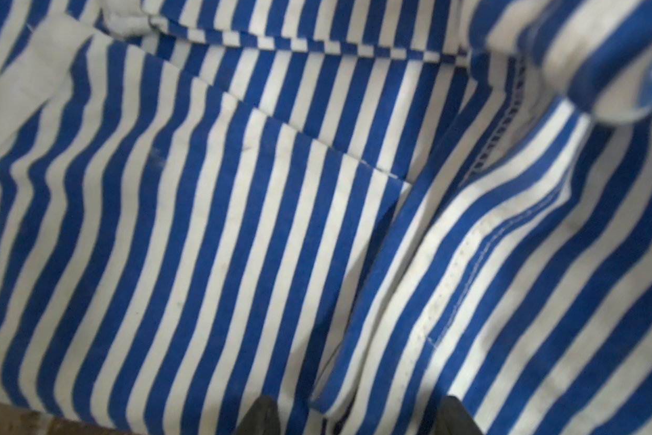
> Hey, is the cloth seen at (x=359, y=159) within 40mm of your fingertips right now?
nope
